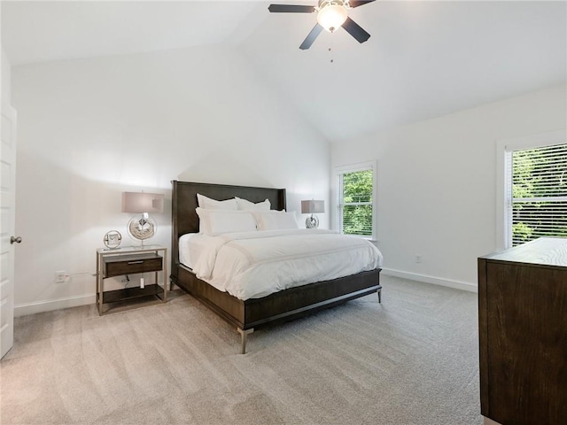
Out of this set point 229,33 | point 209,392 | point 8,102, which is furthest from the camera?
point 229,33

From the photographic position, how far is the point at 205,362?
207cm

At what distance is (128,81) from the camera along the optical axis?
3648 mm

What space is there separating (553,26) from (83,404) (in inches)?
199

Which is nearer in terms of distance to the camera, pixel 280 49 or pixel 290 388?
pixel 290 388

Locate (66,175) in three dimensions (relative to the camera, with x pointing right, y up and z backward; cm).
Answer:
(-256, 43, -323)

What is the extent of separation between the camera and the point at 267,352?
221cm

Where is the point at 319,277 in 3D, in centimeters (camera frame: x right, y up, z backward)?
(35, -64, -270)

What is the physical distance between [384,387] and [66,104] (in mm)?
4268

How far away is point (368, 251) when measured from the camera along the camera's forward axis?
3221mm

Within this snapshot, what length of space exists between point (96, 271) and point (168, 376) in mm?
2169

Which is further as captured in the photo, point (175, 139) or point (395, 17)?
point (175, 139)

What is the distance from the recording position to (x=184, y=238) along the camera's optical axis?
3639 millimetres

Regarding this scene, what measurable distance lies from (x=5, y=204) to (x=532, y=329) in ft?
11.0

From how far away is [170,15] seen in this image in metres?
3.00

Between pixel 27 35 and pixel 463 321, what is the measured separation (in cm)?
495

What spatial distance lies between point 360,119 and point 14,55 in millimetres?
4681

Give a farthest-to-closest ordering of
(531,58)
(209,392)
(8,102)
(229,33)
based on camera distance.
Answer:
1. (229,33)
2. (531,58)
3. (8,102)
4. (209,392)

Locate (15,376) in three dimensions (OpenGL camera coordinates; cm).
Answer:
(-182, -112, -187)

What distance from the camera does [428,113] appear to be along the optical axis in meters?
4.35

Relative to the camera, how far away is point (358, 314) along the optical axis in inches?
118

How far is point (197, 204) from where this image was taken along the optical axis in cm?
411

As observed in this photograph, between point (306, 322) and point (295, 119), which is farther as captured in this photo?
point (295, 119)
